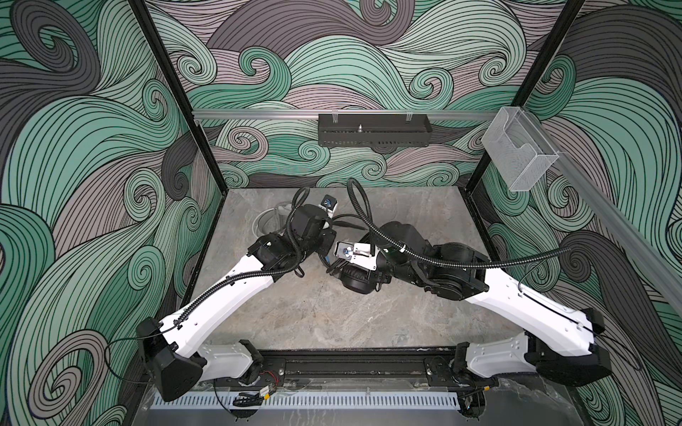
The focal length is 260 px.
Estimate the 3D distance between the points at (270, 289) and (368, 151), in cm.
70.9
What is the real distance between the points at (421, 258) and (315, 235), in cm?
22.9
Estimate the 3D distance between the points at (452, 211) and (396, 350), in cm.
65.7
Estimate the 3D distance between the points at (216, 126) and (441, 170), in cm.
101.0
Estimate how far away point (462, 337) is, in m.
0.82
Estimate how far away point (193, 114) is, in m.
0.97
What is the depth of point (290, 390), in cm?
72.0
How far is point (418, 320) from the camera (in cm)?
85.4
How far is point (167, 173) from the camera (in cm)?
87.1
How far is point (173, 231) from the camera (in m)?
0.90
